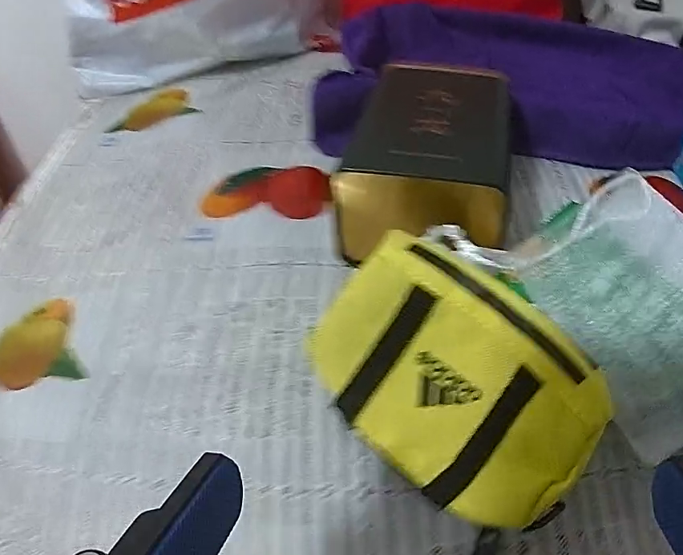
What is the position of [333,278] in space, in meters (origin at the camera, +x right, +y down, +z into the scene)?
(-0.004, 0.001, 0.247)

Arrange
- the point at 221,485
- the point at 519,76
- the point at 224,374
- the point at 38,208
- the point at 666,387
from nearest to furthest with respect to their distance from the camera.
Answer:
1. the point at 221,485
2. the point at 666,387
3. the point at 224,374
4. the point at 38,208
5. the point at 519,76

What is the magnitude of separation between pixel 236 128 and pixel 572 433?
0.316 m

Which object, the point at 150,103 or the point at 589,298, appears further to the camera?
the point at 150,103

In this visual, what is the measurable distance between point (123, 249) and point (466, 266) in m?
0.210

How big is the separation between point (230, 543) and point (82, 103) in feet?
1.507

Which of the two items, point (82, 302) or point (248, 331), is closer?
point (248, 331)

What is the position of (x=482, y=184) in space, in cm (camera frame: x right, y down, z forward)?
(5.7, -3.9, 19.6)

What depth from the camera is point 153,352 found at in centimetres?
22.6

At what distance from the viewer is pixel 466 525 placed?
15.7cm

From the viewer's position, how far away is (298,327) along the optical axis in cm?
22.8

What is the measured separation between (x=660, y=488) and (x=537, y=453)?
0.171 feet

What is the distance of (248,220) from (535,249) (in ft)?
0.544

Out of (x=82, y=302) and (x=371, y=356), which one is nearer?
(x=371, y=356)

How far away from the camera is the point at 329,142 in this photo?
0.318 m

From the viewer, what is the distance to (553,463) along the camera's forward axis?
13.3 centimetres

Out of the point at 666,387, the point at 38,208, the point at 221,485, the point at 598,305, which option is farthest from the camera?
the point at 38,208

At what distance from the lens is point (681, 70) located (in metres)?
0.377

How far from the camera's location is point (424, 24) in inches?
16.87

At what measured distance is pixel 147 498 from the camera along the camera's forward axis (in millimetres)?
175

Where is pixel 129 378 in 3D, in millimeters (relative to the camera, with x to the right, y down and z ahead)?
(-103, 45, 216)

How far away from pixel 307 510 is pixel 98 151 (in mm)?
332

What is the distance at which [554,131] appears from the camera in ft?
0.953
